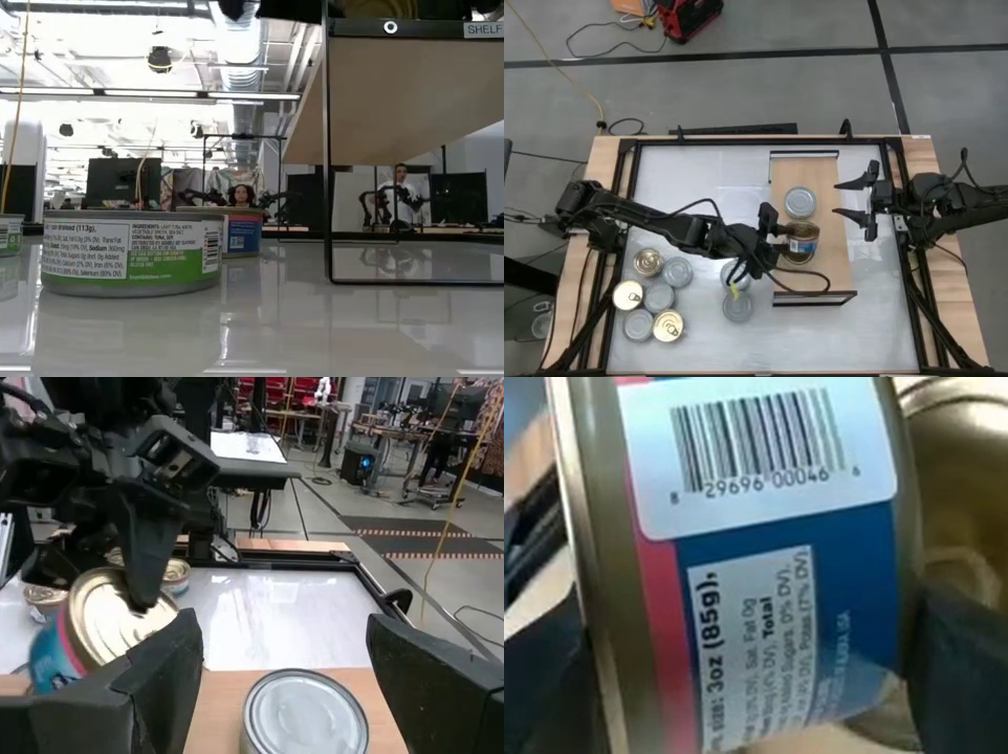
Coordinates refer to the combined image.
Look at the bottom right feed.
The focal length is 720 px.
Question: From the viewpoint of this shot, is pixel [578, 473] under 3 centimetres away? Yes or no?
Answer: no

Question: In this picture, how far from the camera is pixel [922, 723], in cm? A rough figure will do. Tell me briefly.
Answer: 10 centimetres, roughly.

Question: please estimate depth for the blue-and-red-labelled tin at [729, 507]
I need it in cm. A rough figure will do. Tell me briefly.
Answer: Around 8 centimetres.

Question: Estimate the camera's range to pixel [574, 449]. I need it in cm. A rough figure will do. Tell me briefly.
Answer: It's 7 centimetres away.

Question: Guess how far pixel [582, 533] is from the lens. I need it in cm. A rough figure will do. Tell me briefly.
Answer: Somewhere near 7 centimetres.

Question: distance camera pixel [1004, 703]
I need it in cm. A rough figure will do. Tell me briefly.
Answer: Roughly 8 centimetres.

